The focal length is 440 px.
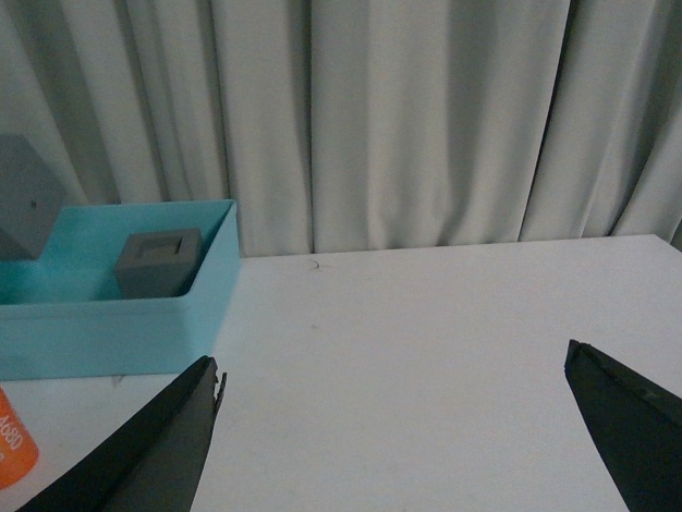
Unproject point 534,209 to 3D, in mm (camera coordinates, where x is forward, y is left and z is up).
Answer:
(662, -295, 71)

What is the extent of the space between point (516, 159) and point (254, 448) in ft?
1.628

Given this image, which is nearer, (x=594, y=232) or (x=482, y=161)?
(x=482, y=161)

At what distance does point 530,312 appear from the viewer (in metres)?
0.540

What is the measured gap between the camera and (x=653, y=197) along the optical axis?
661 millimetres

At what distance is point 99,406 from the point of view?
1.392 ft

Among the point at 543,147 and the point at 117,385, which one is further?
the point at 543,147

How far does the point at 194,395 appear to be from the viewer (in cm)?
8.5

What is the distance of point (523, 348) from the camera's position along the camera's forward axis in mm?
485

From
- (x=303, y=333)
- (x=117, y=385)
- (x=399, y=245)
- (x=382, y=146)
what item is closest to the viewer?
(x=117, y=385)

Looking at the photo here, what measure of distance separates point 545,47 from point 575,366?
0.540 m

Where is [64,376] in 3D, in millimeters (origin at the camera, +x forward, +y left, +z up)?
(457, 295, -129)

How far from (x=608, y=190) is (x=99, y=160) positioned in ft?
2.445

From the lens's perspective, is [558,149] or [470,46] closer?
[470,46]

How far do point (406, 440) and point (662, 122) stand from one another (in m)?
0.567

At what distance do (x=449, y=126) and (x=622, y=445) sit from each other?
1.852ft

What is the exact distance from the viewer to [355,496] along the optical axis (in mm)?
340

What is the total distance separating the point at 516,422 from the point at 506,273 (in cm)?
26.2

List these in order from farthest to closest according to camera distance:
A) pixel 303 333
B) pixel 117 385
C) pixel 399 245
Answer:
pixel 399 245 > pixel 303 333 > pixel 117 385

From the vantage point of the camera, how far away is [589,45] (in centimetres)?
52.2

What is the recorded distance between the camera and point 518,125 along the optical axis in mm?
576

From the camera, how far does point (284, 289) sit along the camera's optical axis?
596mm

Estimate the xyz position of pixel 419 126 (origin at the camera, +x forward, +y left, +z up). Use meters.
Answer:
(0.589, -0.107, 0.175)
